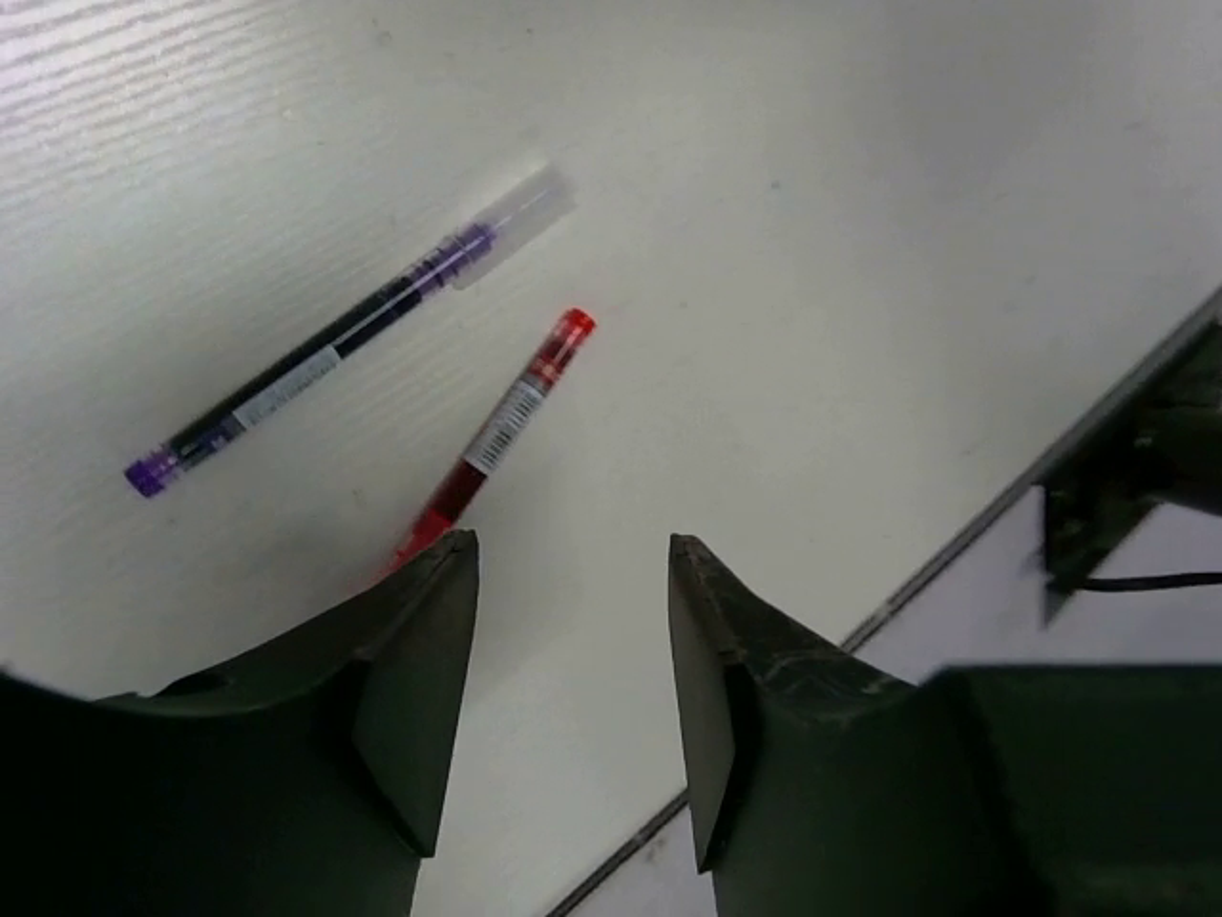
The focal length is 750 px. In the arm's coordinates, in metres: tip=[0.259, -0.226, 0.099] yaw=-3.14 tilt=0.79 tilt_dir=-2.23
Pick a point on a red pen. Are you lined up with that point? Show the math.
Red pen: pixel (516, 409)
Going straight down, the gripper lands at: (421, 447)
Error right in the picture ≈ 0.028 m
Error up in the picture ≈ 0.010 m
Picture right, in the arm's axes = (cos(yaw), sin(yaw)) = (cos(-3.14), sin(-3.14)) = (-1.000, -0.002)
Picture up, in the arm's axes = (-sin(yaw), cos(yaw)) = (0.002, -1.000)
Move = error right × picture right + error up × picture up = 0.028 × (-1.000, -0.002) + 0.010 × (0.002, -1.000) = (-0.028, -0.010) m
Target = tip + move = (0.259, -0.226) + (-0.028, -0.010) = (0.231, -0.236) m
Length of the move = √((-0.028)² + (-0.010)²) = 0.030 m
Lined up (within 0.02 m)? 0.030 ≥ 0.02, so no
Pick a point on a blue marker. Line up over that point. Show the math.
Blue marker: pixel (537, 201)
Going straight down, the gripper lands at: (421, 447)
Error right in the picture ≈ 0.039 m
Error up in the picture ≈ 0.070 m
Picture right, in the arm's axes = (cos(yaw), sin(yaw)) = (cos(-3.14), sin(-3.14)) = (-1.000, -0.002)
Picture up, in the arm's axes = (-sin(yaw), cos(yaw)) = (0.002, -1.000)
Move = error right × picture right + error up × picture up = 0.039 × (-1.000, -0.002) + 0.070 × (0.002, -1.000) = (-0.039, -0.070) m
Target = tip + move = (0.259, -0.226) + (-0.039, -0.070) = (0.220, -0.296) m
Length of the move = √((-0.039)² + (-0.070)²) = 0.080 m
Lined up before the move (within 0.02 m)? 0.080 ≥ 0.02, so no
